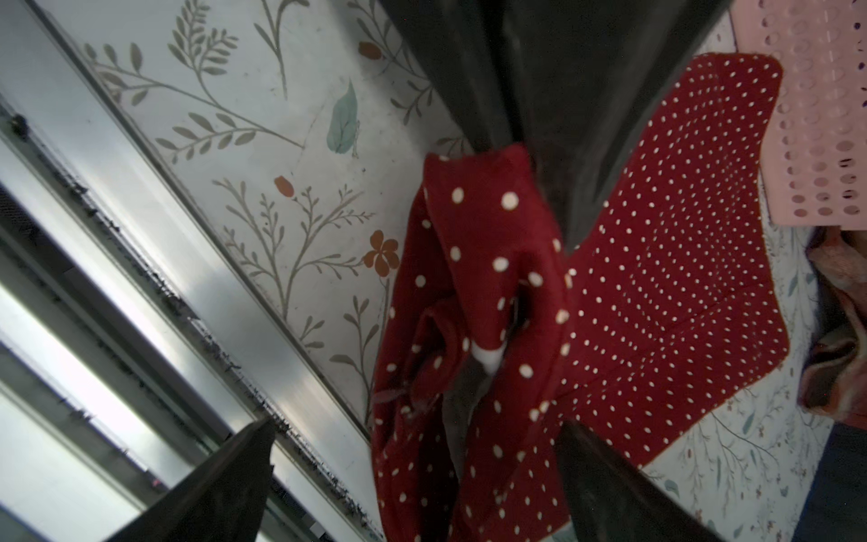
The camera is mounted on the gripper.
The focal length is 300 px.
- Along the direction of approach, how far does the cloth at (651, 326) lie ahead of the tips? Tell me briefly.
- About 130 millimeters along the axis.
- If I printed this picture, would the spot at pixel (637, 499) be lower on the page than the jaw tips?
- Yes.
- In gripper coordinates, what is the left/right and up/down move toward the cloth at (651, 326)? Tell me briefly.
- Move the gripper 176 millimeters right and 55 millimeters down.
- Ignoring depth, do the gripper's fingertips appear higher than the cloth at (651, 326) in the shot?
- No.
